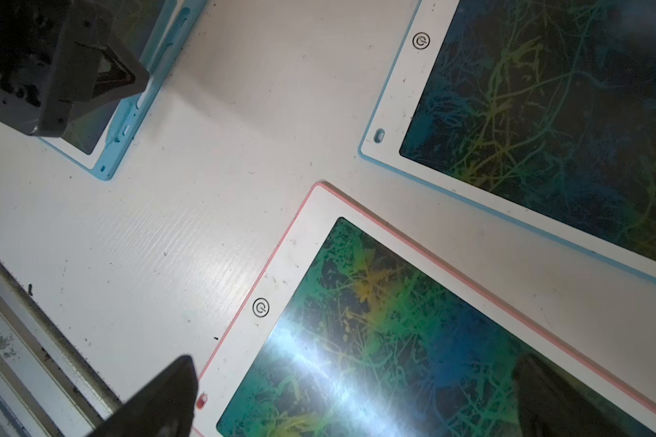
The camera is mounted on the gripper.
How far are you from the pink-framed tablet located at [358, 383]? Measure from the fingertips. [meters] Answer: 0.138 m
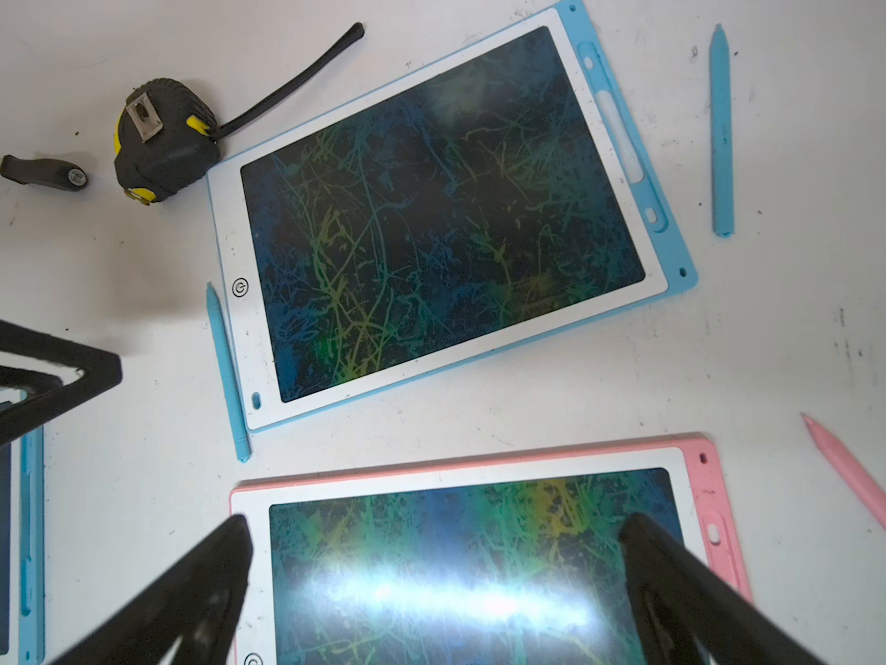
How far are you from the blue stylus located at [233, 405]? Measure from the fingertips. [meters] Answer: 0.201 m
